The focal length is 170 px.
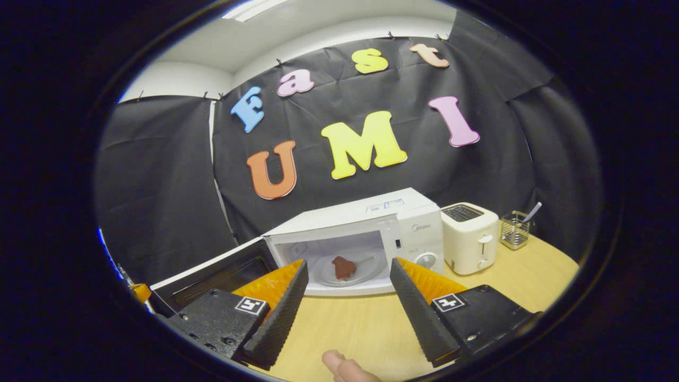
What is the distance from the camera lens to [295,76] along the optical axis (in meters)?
0.76

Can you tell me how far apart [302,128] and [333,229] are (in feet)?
2.25

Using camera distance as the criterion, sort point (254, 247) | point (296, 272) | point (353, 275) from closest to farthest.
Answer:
point (296, 272), point (254, 247), point (353, 275)

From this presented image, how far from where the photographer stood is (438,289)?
8.1cm

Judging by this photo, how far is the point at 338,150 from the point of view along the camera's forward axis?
30.52 inches

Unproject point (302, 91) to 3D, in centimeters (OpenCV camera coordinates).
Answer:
(-21.7, -65.6, 77.0)

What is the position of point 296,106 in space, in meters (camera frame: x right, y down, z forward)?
(-0.245, -0.548, 0.797)

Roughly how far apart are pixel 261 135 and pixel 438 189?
0.98 m

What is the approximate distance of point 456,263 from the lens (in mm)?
333

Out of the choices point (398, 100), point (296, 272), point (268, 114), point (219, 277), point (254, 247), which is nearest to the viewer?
point (296, 272)

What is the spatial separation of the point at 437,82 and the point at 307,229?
94.3 cm

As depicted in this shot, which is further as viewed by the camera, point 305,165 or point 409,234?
point 305,165

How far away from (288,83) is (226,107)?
0.52m

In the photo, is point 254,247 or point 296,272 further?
point 254,247

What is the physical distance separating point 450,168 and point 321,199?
619mm

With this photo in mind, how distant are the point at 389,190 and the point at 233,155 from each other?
91.7 cm

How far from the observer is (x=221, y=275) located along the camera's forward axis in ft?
0.78

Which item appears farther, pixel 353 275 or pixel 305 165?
pixel 305 165

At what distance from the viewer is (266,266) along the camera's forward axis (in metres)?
0.36

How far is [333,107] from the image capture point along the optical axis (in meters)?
0.75

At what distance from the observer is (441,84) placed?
1.850 ft

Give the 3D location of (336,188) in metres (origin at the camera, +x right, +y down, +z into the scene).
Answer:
(-0.020, -0.037, 0.788)

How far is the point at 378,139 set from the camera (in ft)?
2.35
